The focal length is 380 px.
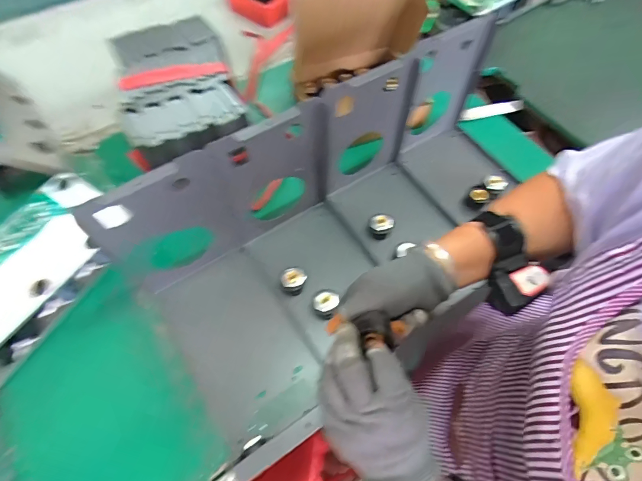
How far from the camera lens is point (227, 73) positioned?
57.5 cm

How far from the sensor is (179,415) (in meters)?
0.491

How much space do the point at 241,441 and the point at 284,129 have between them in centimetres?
38.4

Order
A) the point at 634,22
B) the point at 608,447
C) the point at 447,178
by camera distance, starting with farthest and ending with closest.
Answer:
1. the point at 634,22
2. the point at 447,178
3. the point at 608,447

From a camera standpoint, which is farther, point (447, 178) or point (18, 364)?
point (447, 178)

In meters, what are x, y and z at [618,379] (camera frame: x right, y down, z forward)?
(0.187, 0.087, 0.227)

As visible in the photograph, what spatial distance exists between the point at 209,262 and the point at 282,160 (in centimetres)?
18.9

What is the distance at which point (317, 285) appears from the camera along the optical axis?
22.04 inches

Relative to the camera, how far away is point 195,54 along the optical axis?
1.906ft

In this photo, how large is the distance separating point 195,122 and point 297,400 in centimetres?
39.4

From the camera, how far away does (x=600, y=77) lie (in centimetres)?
105.5

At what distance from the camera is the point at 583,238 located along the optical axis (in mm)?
320

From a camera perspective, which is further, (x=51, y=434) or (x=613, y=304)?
(x=51, y=434)

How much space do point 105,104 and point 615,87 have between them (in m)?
1.339

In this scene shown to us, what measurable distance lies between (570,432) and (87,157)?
0.779 m

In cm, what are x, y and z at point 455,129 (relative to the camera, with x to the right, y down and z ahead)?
(25.6, -21.1, 70.6)

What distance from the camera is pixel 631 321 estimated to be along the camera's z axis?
230 millimetres

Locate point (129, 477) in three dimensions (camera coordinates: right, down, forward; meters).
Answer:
(-0.226, 0.283, 0.455)

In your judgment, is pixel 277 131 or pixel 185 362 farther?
pixel 185 362

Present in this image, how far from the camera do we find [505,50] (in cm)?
91.3

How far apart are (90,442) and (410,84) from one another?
0.632 meters

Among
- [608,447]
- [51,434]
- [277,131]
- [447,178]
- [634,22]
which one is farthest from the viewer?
[634,22]

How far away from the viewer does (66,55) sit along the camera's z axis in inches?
29.82
